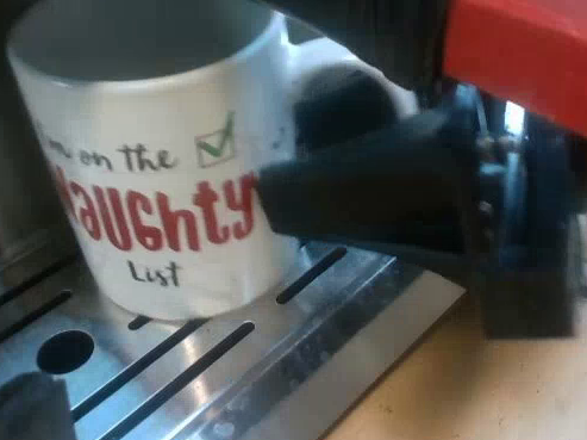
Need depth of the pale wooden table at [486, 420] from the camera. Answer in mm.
Depth: 281 mm.
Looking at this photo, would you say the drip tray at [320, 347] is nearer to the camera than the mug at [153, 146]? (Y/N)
N.
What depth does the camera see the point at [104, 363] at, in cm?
24.6 cm, roughly.
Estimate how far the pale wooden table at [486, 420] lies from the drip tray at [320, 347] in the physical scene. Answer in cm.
The distance is about 8.1 cm.
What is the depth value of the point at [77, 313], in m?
Depth: 0.262 m.
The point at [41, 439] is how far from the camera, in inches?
The depth is 4.3 in.
